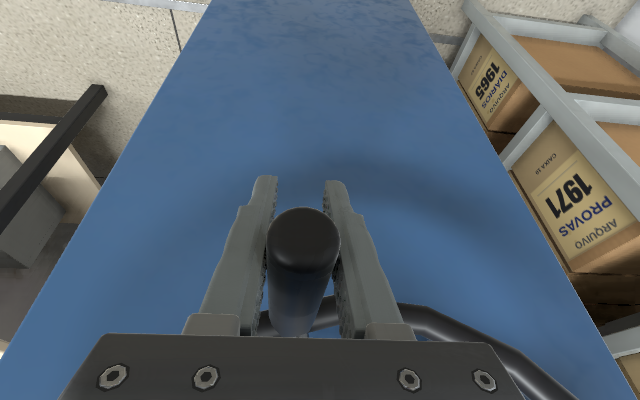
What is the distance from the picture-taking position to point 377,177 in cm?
30.9

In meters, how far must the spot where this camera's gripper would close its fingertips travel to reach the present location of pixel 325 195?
0.016

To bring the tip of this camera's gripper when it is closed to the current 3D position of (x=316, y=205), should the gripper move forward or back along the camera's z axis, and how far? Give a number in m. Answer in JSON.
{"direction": "forward", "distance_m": 0.108}

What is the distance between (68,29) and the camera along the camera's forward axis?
0.877 metres

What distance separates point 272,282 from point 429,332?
0.353 feet

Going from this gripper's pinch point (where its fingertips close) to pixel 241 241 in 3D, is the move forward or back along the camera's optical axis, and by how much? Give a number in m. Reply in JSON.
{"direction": "back", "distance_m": 0.064}

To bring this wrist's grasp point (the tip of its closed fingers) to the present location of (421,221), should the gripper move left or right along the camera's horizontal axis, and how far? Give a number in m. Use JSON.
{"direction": "right", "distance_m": 0.108}

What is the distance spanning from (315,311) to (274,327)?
0.106 ft

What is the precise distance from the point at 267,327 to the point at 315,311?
3.6cm

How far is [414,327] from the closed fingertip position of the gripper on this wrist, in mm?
101

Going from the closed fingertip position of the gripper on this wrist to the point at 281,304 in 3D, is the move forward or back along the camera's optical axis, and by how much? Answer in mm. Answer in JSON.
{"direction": "back", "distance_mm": 48}

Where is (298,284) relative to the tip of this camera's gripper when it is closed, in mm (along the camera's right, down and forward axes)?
(4, 34, -68)

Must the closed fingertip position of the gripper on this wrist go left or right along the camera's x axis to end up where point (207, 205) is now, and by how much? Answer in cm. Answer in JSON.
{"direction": "left", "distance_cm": 8.9}

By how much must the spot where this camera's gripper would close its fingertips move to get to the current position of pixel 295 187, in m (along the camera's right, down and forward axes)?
(-0.013, -0.007, 0.119)

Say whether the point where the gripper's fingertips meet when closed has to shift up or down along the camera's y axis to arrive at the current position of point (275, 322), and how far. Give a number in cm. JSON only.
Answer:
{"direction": "down", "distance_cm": 6.6}

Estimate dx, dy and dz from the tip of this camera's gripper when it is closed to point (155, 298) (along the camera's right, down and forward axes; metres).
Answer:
(-0.105, 0.075, 0.039)

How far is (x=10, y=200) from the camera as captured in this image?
0.701 metres

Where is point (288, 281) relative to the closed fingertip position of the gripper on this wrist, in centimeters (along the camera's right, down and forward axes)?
(0.0, 3.3, -6.8)

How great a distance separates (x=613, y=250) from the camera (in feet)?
1.446

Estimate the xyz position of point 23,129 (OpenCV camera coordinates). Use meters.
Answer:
(-0.876, -0.208, 0.867)
